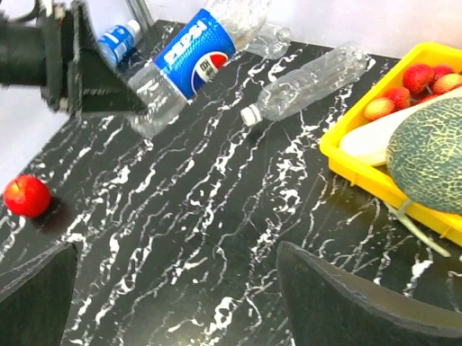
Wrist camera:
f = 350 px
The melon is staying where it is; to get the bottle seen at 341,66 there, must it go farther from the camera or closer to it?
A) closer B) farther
A
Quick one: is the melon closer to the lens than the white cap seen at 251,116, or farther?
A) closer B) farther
A
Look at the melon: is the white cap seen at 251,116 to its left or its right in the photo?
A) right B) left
B
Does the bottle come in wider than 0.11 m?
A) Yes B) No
B
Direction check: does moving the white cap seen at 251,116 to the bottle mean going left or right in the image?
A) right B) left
A
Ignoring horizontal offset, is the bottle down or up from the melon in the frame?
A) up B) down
A
